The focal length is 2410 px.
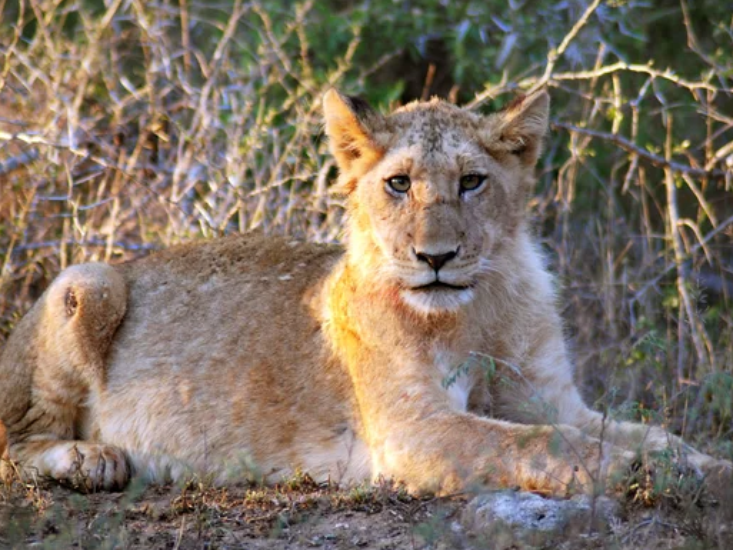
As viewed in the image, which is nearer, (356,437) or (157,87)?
(356,437)

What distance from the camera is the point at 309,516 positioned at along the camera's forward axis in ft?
30.1

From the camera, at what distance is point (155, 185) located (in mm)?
15901

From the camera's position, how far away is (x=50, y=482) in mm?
11114

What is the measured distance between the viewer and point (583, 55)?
18926 mm

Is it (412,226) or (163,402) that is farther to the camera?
(163,402)

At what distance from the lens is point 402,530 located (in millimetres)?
8603

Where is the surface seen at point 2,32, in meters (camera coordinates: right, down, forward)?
(-2.73, -1.82, 18.02)

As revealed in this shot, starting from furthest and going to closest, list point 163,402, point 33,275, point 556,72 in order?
point 556,72
point 33,275
point 163,402

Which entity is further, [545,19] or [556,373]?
[545,19]

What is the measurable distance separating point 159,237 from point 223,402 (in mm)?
4302

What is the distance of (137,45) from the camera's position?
60.2 feet

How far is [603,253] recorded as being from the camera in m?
15.7

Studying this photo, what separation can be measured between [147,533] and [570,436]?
1612 mm

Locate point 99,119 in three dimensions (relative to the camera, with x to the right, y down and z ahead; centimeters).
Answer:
(-188, -110, 1695)

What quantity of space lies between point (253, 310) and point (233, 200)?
3.99 meters

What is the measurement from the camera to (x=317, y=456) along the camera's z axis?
10672 millimetres

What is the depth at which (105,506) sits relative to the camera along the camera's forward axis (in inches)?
399

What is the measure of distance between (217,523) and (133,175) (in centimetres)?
663

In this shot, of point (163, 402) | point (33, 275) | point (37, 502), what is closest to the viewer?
point (37, 502)

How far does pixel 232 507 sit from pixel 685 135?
1156cm

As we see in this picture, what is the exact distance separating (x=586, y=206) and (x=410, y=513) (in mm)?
10302

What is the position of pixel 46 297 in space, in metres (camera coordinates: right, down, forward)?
(-1.61, 0.12, 12.11)
